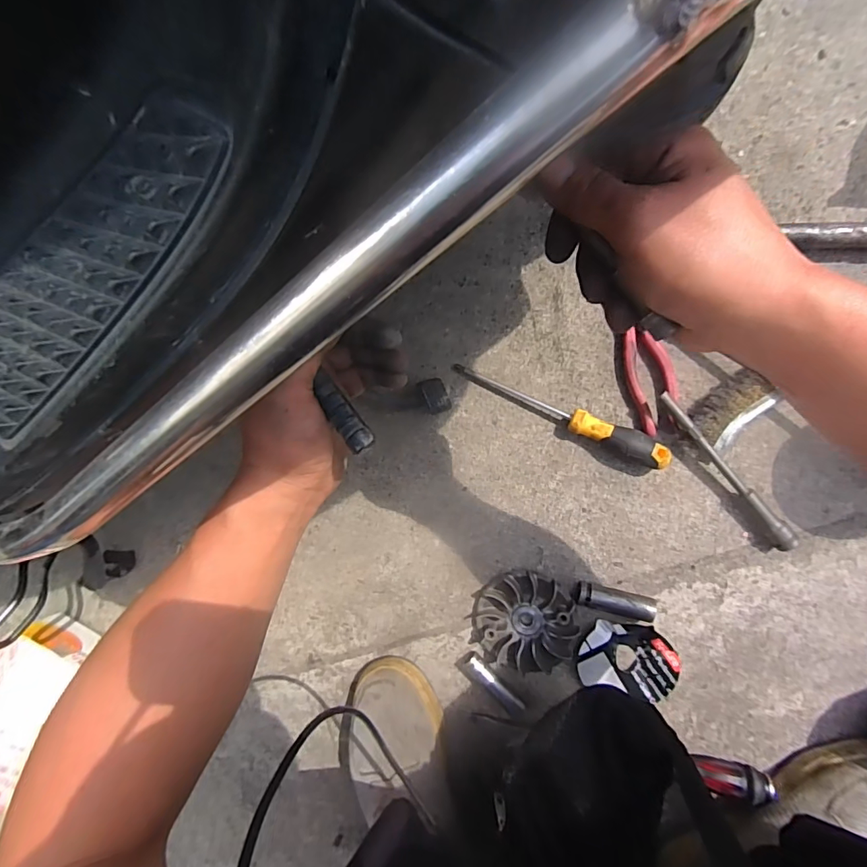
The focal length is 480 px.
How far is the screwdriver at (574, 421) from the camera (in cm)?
52.6
